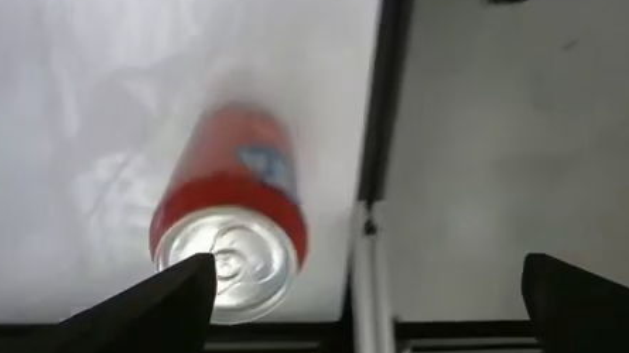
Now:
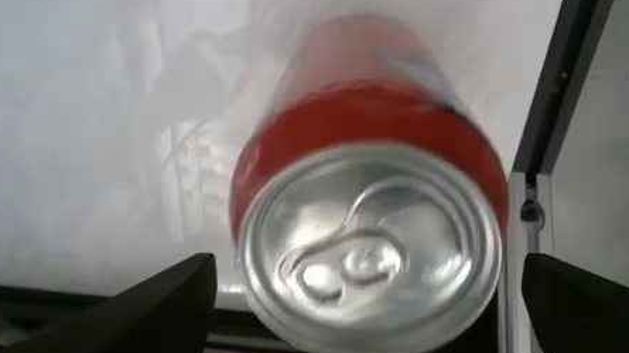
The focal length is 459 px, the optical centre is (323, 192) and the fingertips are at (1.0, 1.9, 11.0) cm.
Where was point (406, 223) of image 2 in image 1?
[245, 247]
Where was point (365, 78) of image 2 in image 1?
[225, 168]
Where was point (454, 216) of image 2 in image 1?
[269, 244]
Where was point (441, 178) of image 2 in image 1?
[264, 225]
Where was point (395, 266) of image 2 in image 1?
[240, 269]
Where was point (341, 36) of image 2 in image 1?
[218, 129]
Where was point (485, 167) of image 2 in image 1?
[290, 219]
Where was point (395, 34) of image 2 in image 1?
[251, 131]
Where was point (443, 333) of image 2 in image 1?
[268, 307]
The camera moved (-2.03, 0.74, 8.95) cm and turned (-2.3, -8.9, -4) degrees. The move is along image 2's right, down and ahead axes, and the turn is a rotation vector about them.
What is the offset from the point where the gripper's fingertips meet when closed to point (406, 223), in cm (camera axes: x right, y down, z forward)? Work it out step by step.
Match in image 1: (245, 247)
Lens distortion: small
With the camera's turn undone = (245, 247) rotated by (2.3, 8.9, 4) degrees = (314, 225)
Parallax in x = 314 - 406 = -92 px
Pixels from centre = 314 - 323 = -9 px
Depth = (focal length · move right - pixels from centre · move ahead) / parallax = (459 · (-2.03) - (-9) · 8.95) / (-92) = (-931.77 - (-80.55)) / (-92) = -851.22 / (-92) = 9.3 cm
Right of the camera = (x - centre x) · depth / focal length = (406 - 323) · 9.3 / 459 = 1.7 cm
Down from the camera = (y - centre y) · depth / focal length = (223 - 192) · 9.3 / 459 = 0.6 cm
From the fingertips = (right, down, depth) - fingertips = (1.7, 0.6, 9.3) - (1.0, 1.9, 11.0) = (0.7, -1.3, -1.7) cm
Is that point where the fingertips would close? maybe
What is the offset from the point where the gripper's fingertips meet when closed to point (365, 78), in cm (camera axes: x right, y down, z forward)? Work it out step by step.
Match in image 1: (225, 168)
Lens distortion: small
With the camera's turn undone = (225, 168) rotated by (2.3, 8.9, 4) degrees = (300, 146)
Parallax in y = 146 - 78 = 68 px
Pixels from centre = 146 - 192 = -46 px
Depth = (focal length · move down - pixels from centre · move ahead) / parallax = (459 · 0.74 - (-46) · 8.95) / 68 = (339.66 - (-411.7)) / 68 = 751.36 / 68 = 11.0 cm
Right of the camera = (x - centre x) · depth / focal length = (365 - 323) · 11.0 / 459 = 1.0 cm
Down from the camera = (y - centre y) · depth / focal length = (78 - 192) · 11.0 / 459 = -2.7 cm
From the fingertips = (right, down, depth) - fingertips = (1.0, -2.7, 11.0) - (1.0, 1.9, 11.0) = (0.0, -4.6, 0.0) cm
Is that point where the fingertips would close? no
